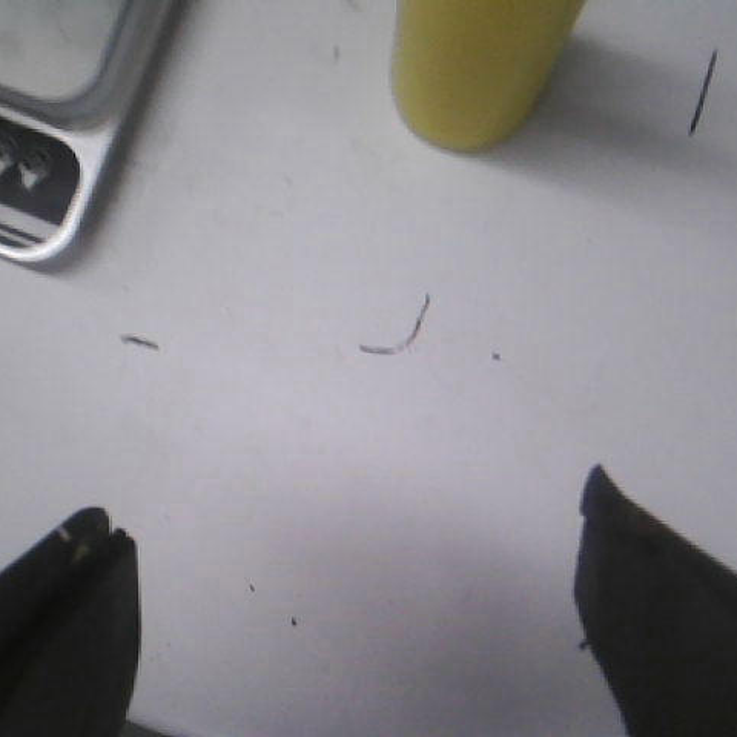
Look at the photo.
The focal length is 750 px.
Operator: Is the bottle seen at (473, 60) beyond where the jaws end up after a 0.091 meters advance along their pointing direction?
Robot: Yes
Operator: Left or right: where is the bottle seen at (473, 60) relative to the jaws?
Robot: Right
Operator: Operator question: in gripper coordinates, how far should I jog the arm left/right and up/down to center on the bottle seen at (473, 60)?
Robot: 0.041 meters to the right; 0.072 meters up
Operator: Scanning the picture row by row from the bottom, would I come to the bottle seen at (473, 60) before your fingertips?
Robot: No
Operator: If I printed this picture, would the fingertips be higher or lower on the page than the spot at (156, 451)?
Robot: Lower
